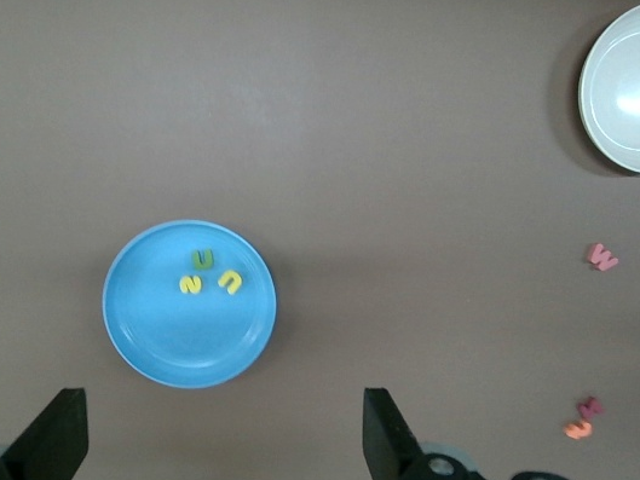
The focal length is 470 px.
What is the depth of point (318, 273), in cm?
56.5
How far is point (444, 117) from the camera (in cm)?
55.2
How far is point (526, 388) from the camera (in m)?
0.592
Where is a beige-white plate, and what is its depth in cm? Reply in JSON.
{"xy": [617, 88], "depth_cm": 55.1}
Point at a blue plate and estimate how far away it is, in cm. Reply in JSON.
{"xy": [180, 343], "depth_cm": 56.1}
